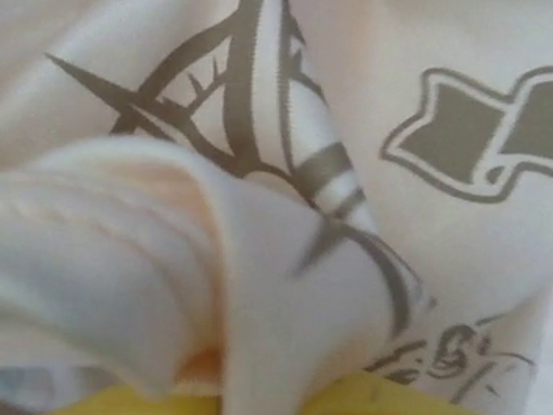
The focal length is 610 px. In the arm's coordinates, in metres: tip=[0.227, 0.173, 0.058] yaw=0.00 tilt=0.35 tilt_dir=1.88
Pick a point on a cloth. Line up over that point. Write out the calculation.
Cloth: pixel (251, 85)
Going straight down, the gripper lands at: (248, 379)
Offset right in the image ~ 0.001 m
Offset up in the image ~ 0.045 m
Image right, in the arm's axes = (cos(yaw), sin(yaw)) = (cos(0.00), sin(0.00)) = (1.000, 0.000)
Image up, in the arm's axes = (-sin(yaw), cos(yaw)) = (0.000, 1.000)
Move = offset right * image right + offset up * image up = 0.001 * (1.000, 0.000) + 0.045 * (0.000, 1.000) = (0.001, 0.045) m
New position = tip + move = (0.227, 0.173) + (0.001, 0.045) = (0.228, 0.218) m
Distance to move = sqrt(0.001**2 + 0.045**2) = 0.045 m
Lined up before moving (within 0.02 m)? 0.045 >= 0.02, so no
